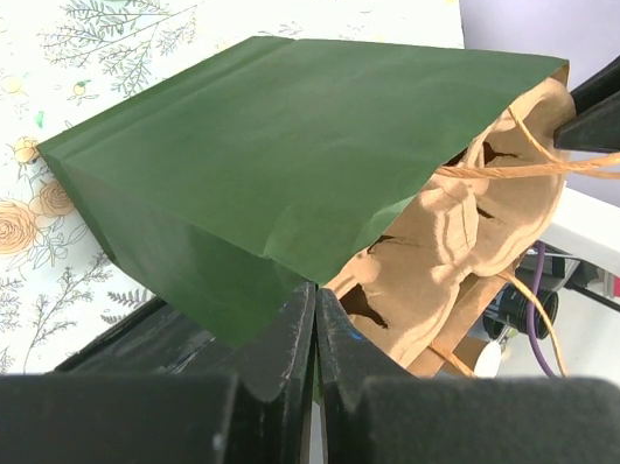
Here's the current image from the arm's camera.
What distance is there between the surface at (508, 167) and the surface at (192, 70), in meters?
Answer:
0.256 meters
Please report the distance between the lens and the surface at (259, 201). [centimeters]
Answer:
18.8 centimeters
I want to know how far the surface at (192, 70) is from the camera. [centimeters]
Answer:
37.3 centimeters
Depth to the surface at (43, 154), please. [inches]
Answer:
12.4 inches
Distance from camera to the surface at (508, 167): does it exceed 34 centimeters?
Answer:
no
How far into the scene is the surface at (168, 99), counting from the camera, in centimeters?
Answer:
32.8 centimeters
